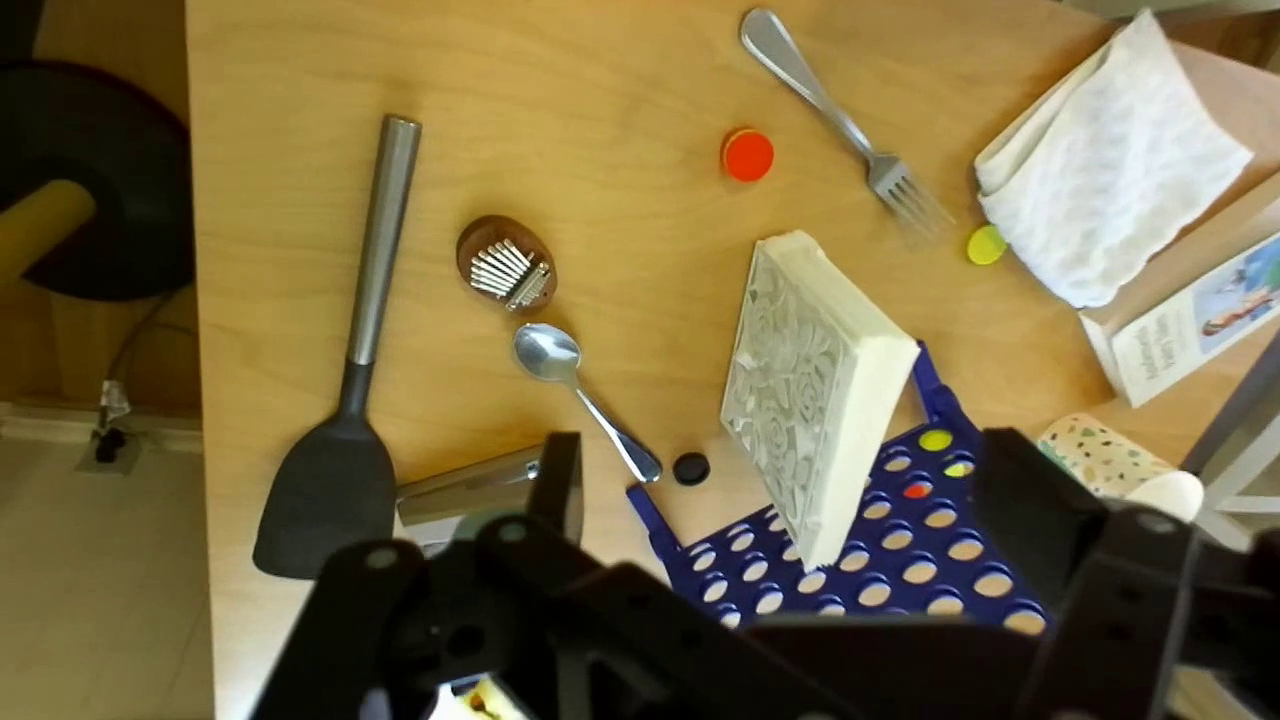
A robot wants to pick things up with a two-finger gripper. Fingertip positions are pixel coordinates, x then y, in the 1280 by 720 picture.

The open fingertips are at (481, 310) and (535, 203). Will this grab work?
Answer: Yes

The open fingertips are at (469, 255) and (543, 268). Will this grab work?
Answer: No

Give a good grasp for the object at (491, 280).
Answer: [[483, 301], [536, 214]]

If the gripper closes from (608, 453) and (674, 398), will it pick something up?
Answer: No

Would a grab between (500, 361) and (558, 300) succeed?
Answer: Yes

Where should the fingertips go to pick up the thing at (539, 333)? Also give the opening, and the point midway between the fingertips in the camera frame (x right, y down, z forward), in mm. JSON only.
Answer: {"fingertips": [[506, 379], [600, 327]], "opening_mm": 80, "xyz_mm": [-66, -8, 535]}

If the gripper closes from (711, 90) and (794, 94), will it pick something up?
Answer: No

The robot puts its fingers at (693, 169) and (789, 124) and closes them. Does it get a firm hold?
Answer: Yes

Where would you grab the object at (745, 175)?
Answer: [[717, 183], [770, 118]]

